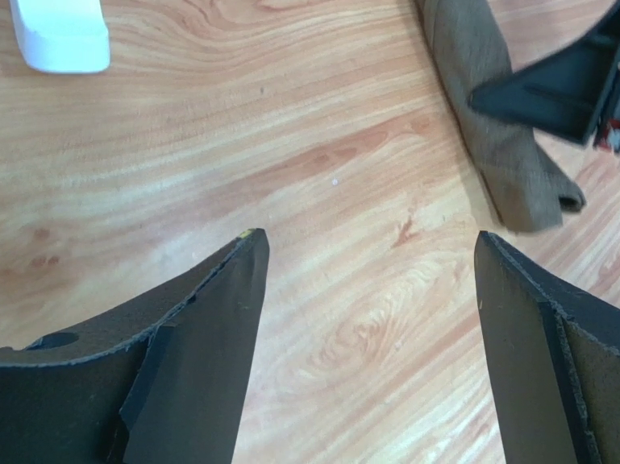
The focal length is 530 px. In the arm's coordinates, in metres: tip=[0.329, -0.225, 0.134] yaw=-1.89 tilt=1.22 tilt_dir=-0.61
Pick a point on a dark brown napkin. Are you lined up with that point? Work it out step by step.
Dark brown napkin: at (532, 191)
Spot straight below the gripper: (207, 269)
Gap right in the image ≈ 0.218 m
Gap up in the image ≈ 0.064 m
Image right, in the arm's axes = (cos(yaw), sin(yaw)) = (cos(-1.89), sin(-1.89)) = (-0.314, -0.949)
Image up, in the arm's axes = (-sin(yaw), cos(yaw)) = (0.949, -0.314)
Move = gap right · image right + gap up · image up = 0.218 · (-0.314, -0.949) + 0.064 · (0.949, -0.314) = (-0.008, -0.227) m
Target = tip + move = (0.329, -0.225) + (-0.008, -0.227) = (0.321, -0.452) m
Length of the move = √((-0.008)² + (-0.227)²) = 0.227 m
Lined up (within 0.02 m)? 0.227 ≥ 0.02, so no
